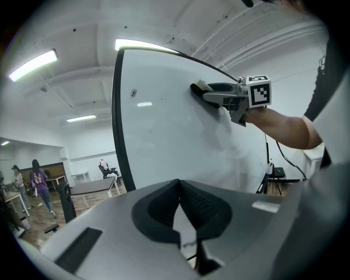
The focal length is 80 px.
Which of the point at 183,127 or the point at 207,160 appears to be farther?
the point at 207,160

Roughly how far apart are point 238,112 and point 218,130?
9.1 centimetres

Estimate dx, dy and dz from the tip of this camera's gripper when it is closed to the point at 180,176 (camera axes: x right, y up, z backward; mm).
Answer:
(5, -40, -87)

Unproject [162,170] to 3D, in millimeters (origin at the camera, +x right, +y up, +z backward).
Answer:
(-31, -73, -182)

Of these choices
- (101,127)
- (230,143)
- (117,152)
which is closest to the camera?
(117,152)

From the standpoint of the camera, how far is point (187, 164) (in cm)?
20.9

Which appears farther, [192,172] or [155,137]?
[192,172]

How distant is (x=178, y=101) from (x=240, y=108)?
18.3 centimetres

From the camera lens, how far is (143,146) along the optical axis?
0.567 ft

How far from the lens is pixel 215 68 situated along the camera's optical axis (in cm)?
34.3

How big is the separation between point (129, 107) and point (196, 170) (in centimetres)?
23.6

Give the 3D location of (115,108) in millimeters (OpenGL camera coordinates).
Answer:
(-134, 70, -155)

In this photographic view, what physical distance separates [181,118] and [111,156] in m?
5.049

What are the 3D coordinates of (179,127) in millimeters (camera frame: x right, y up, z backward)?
(9, 30, -212)

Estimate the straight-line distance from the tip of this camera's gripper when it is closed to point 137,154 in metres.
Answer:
0.108

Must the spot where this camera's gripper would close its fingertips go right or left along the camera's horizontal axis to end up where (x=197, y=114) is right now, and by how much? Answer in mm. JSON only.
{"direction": "right", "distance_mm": 61}

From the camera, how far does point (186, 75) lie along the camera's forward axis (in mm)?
249

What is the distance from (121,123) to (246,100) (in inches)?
12.25

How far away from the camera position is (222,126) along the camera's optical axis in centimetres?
28.4

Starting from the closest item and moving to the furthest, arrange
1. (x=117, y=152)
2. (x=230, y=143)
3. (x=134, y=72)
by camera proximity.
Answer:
(x=117, y=152), (x=134, y=72), (x=230, y=143)

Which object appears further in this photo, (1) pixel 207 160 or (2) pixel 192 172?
(1) pixel 207 160

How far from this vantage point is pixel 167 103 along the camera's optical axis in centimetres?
20.7

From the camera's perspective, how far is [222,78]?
34.9cm

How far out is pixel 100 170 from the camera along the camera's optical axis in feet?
9.898

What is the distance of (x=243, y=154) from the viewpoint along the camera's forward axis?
340 millimetres

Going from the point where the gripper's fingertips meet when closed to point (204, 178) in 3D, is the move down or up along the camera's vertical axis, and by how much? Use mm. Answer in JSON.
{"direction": "down", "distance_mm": 64}

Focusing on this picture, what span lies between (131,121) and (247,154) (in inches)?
20.75
